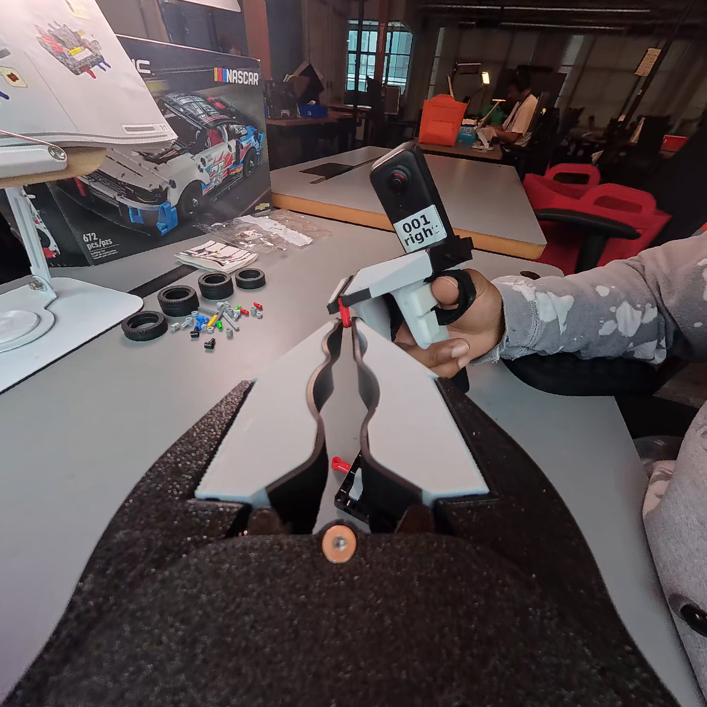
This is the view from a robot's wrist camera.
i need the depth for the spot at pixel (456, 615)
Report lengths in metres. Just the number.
0.044
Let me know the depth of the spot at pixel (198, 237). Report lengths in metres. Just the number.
0.563
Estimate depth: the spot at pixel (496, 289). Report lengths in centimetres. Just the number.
24.8
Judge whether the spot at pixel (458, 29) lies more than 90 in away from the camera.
yes
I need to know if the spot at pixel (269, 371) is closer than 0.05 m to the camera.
no
